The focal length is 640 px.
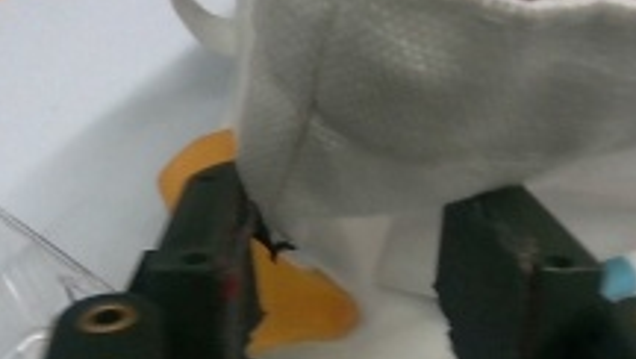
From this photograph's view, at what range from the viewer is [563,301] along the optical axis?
75 millimetres

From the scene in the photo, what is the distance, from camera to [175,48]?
1.139 feet

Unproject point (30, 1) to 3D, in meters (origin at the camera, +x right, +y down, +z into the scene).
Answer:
(-0.169, -0.105, 0.370)

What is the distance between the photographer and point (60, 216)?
0.886ft

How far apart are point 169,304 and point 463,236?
0.043 m

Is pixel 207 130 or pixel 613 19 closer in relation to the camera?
pixel 613 19

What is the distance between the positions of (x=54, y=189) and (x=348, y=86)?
0.233m

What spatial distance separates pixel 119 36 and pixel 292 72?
29.5 centimetres

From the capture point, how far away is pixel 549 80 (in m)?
0.092

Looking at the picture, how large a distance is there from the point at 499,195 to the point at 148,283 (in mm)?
50

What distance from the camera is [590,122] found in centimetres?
10.1

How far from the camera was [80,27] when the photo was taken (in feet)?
1.168

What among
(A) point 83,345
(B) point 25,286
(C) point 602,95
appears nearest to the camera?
(A) point 83,345

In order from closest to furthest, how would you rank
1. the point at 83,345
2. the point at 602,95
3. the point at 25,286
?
the point at 83,345 → the point at 602,95 → the point at 25,286

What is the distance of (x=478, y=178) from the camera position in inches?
3.66

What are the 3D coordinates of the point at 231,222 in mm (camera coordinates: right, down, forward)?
(-12, 6, 87)

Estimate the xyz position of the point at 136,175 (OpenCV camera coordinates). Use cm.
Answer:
(-8.2, -0.2, 28.6)

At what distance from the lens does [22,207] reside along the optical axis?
0.273 m

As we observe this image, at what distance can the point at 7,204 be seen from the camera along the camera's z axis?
10.76 inches

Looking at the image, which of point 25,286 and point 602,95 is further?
point 25,286

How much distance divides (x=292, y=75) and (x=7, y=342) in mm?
199

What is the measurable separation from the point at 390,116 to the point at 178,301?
3.6 centimetres
